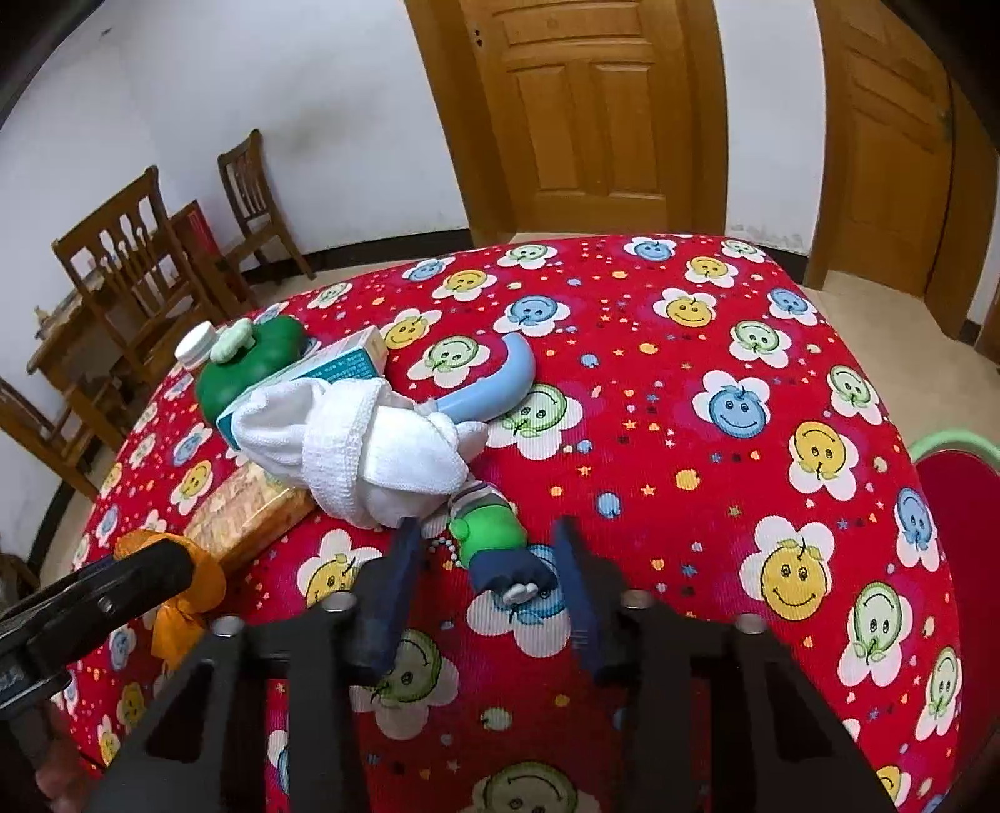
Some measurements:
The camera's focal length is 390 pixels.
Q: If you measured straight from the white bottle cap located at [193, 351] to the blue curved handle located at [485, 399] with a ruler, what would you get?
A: ~0.241 meters
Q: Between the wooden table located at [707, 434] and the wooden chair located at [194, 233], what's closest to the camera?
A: the wooden table
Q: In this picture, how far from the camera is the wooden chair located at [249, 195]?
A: ~1.435 meters
